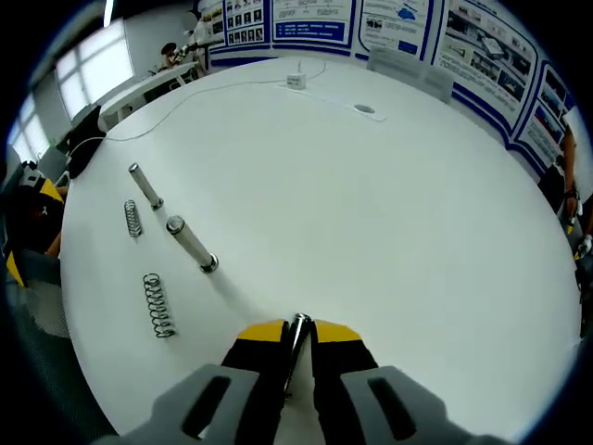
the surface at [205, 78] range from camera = 51.9 cm
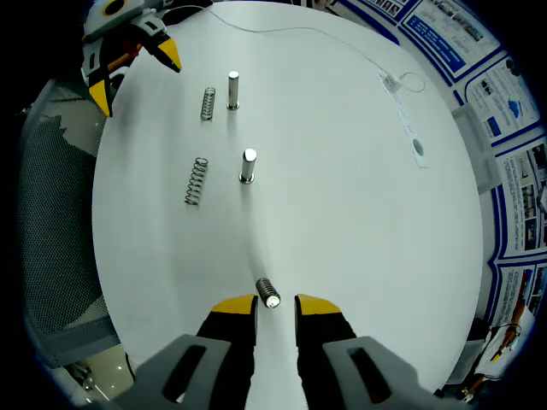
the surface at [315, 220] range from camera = 21.0 cm
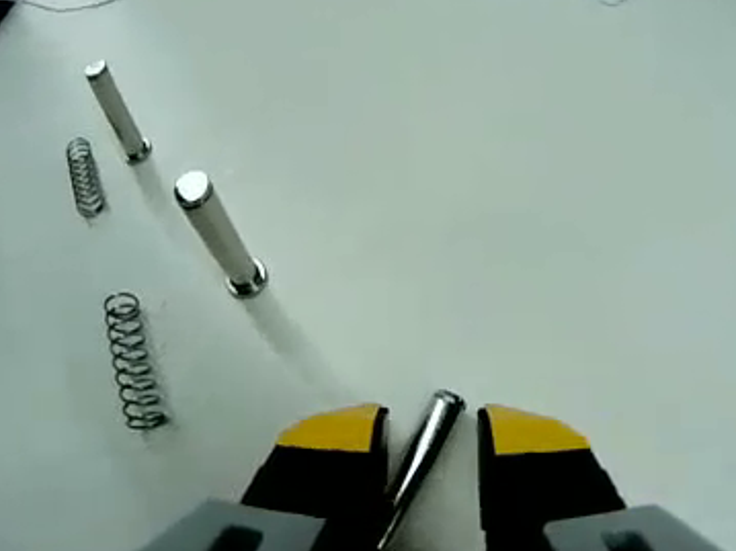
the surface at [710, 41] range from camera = 23.7 cm
